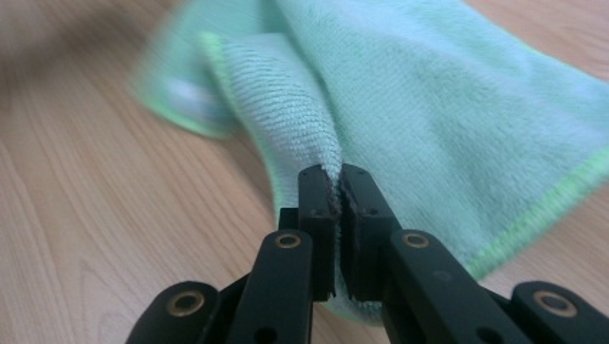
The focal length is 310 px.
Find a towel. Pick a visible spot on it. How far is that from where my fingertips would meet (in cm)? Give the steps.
Where the fingertips would meet: at (328, 189), depth ≈ 11.2 cm
Towel: at (392, 86), depth ≈ 16.4 cm
Ahead = object depth − fingertip depth = 16.4 − 11.2 = 5.2 cm
Right of the fingertips ≈ 3.8 cm
Down from the fingertips ≈ -5.1 cm
Straight-line distance = √(ahead² + right² + down²) = √(5.2² + 3.8² + (-5.1)²) = 8.2 cm
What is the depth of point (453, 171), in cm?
13.5
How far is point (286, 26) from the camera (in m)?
0.197
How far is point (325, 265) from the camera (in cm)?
7.7
